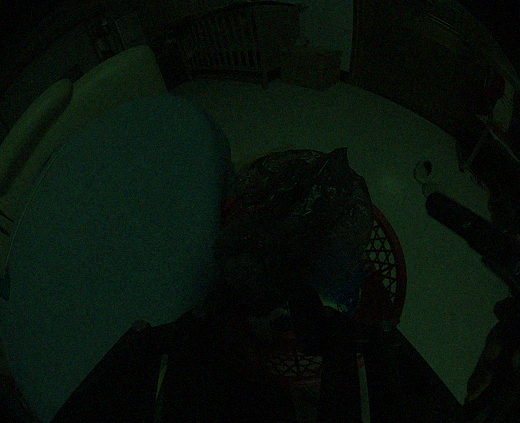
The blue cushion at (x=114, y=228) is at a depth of 19.6cm.
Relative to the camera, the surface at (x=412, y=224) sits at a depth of 77.4cm.
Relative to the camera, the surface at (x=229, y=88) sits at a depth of 162.1cm.
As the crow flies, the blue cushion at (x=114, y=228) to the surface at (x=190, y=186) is 11.2cm.
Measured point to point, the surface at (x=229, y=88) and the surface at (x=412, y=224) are 189.2cm apart.
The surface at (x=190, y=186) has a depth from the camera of 20.9cm.
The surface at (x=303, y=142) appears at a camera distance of 110.5cm.
